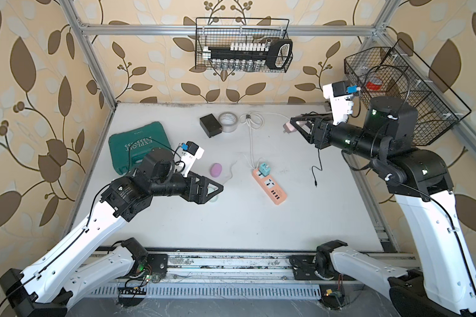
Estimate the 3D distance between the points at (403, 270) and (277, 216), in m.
0.433
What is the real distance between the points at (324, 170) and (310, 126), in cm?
23.1
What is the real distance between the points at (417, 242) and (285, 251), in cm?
47.2
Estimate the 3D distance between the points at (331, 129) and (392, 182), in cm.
14.8
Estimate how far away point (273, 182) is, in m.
0.915
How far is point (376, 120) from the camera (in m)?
0.411
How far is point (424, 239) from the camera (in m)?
0.348
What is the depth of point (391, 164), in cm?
39.0
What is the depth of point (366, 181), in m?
1.000
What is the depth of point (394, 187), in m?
0.400
